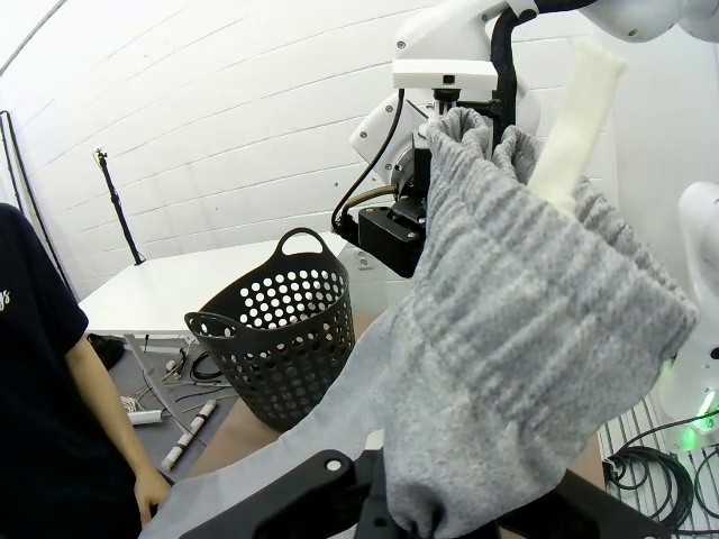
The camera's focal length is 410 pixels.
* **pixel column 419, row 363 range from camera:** 78 millimeters
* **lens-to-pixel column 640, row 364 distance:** 58 millimeters
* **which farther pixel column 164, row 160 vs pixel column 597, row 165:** Pixel column 164, row 160
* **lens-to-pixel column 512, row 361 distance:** 66 millimeters
